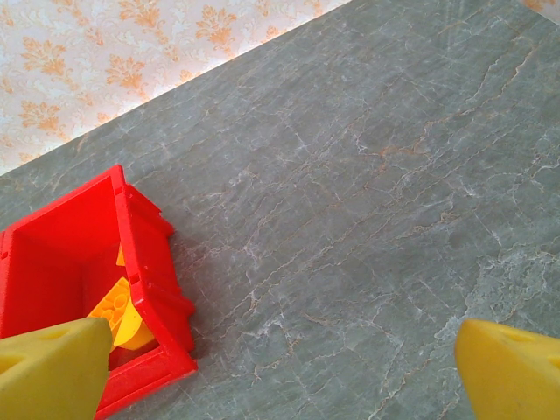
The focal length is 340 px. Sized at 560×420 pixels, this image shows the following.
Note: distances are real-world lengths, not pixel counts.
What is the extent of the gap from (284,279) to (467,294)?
134mm

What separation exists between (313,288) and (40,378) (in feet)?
0.710

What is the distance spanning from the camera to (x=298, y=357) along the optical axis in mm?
246

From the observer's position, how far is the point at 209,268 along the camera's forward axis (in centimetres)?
31.0

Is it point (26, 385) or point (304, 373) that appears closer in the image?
point (26, 385)

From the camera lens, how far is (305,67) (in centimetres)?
41.6

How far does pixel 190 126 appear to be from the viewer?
427 millimetres

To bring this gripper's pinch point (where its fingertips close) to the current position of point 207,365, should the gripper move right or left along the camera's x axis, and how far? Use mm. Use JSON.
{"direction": "left", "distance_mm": 59}

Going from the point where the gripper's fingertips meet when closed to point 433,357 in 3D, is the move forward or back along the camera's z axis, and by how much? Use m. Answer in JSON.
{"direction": "forward", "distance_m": 0.127}

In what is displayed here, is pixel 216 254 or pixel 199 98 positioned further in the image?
pixel 199 98

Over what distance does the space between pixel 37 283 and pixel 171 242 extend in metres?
0.114

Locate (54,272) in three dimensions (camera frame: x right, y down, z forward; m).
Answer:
(-0.211, 0.060, 0.312)

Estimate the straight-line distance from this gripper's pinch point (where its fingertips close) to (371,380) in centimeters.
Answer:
16.4

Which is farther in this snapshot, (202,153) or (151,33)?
(151,33)

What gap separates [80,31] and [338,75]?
0.329m

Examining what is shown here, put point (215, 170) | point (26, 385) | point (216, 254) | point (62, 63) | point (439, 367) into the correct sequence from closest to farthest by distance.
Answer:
point (26, 385), point (439, 367), point (216, 254), point (215, 170), point (62, 63)

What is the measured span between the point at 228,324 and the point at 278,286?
1.98 inches

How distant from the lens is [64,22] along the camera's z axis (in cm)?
41.5

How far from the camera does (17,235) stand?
29.6cm

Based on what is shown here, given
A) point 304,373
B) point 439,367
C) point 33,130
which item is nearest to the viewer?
point 439,367

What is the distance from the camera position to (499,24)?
0.354 meters

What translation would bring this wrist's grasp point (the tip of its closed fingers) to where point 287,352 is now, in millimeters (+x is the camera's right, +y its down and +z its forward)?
(3, 71, 157)

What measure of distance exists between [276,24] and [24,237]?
0.407 meters

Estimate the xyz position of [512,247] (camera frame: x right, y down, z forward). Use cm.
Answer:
(16.1, 2.8, 23.9)

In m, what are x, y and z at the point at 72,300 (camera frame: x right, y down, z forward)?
(-0.195, 0.086, 0.313)

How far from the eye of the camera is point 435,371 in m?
0.216

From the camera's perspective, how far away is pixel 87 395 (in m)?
0.083
